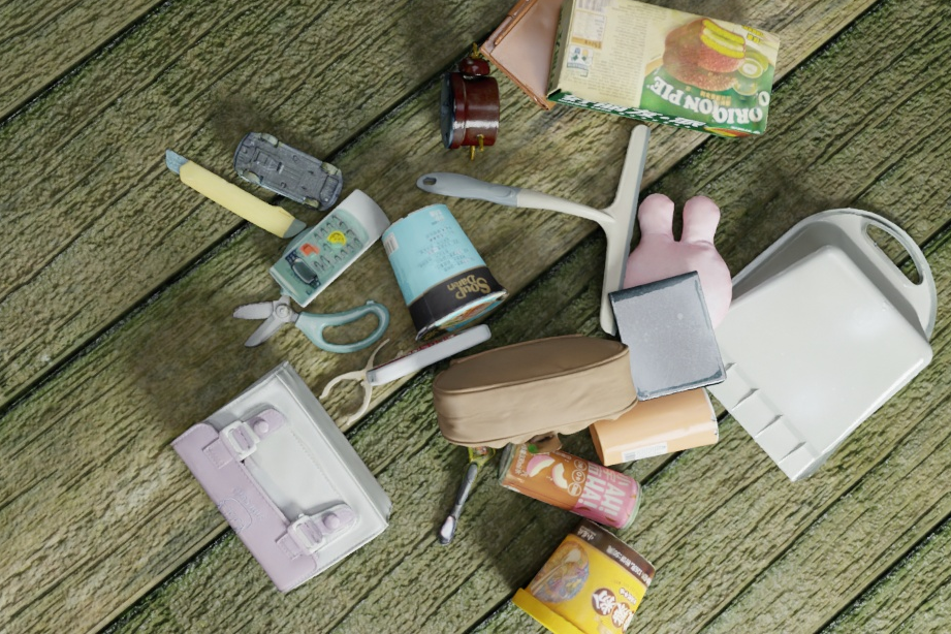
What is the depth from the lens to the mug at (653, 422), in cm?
101.7
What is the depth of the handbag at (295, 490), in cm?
97.4
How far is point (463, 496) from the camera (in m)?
1.01
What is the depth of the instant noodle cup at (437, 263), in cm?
100.4
